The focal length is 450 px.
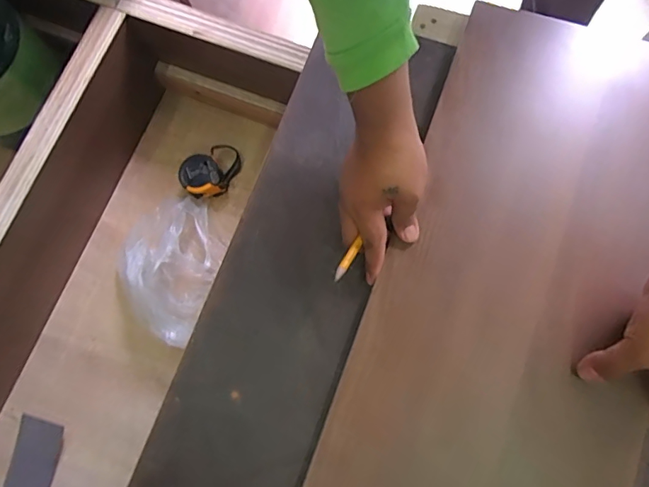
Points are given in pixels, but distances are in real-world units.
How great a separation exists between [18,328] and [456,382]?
0.559 meters

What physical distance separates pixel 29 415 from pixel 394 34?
649 millimetres

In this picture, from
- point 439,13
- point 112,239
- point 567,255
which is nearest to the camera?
point 567,255

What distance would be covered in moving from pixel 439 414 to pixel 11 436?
0.570 meters

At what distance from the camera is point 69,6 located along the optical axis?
78.9cm

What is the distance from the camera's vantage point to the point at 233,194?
673 millimetres

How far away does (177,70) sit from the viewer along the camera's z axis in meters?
0.660

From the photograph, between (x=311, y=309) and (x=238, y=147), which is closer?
(x=311, y=309)

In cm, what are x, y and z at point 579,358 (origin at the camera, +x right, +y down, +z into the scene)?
(23.3, 10.5, 41.0)

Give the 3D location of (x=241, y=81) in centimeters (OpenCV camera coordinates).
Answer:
(-13.2, -26.0, 72.0)

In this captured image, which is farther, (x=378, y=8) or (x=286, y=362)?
(x=286, y=362)

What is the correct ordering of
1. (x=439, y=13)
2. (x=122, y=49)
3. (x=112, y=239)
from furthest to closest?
(x=112, y=239), (x=122, y=49), (x=439, y=13)

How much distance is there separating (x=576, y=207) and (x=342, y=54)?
0.895 ft

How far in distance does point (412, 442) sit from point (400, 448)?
1.2 centimetres

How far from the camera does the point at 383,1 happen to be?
0.335 meters

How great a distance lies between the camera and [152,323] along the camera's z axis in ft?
1.882

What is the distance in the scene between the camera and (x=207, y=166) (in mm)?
644

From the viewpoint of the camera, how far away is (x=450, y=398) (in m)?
0.414

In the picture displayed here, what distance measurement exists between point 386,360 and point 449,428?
0.081 m

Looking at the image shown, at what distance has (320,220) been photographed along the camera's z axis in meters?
0.483

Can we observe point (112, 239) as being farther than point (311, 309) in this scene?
Yes

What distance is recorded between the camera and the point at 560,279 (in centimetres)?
43.0

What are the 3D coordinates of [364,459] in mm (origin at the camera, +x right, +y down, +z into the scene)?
(36, 194, 406)
